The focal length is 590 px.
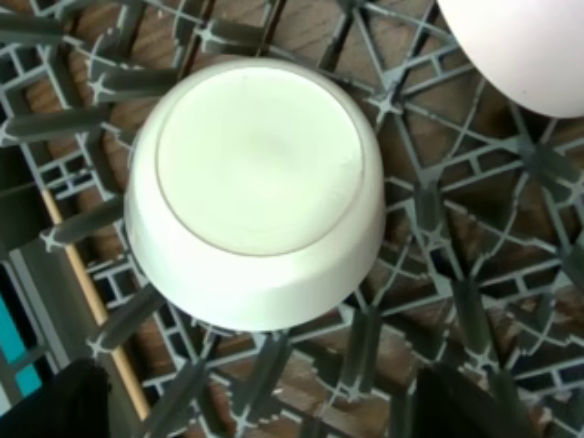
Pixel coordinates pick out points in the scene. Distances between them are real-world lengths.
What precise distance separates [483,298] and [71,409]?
0.26 meters

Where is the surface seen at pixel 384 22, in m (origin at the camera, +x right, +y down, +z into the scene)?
(0.046, -0.098, 0.292)

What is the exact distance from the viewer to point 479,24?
0.19 m

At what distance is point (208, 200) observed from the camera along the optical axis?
0.722 ft

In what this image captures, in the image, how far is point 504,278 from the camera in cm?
30.2

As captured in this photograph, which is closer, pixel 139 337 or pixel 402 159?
pixel 402 159

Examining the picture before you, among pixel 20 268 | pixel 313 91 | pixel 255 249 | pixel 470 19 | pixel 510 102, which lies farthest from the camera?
pixel 20 268

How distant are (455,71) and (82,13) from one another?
0.21m

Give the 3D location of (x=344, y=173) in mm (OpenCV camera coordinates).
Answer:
(20, -18, 228)

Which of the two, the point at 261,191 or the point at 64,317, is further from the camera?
the point at 64,317

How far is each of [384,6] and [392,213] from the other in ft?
0.34

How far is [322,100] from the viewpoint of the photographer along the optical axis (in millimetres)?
237

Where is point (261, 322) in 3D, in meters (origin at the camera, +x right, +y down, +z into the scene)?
(-0.013, 0.041, 0.242)

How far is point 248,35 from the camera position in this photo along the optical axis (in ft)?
0.87

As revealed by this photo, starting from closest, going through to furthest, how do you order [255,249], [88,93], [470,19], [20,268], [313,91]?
[470,19] < [255,249] < [313,91] < [20,268] < [88,93]

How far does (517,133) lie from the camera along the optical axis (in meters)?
0.28

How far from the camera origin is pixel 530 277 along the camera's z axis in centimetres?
30.1

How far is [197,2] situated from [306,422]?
237 millimetres

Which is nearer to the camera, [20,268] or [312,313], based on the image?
[312,313]

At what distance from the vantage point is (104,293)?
1.154 ft

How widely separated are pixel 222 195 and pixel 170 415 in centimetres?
13.6

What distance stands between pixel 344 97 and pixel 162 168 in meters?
0.08

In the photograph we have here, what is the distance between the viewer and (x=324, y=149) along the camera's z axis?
0.23 m
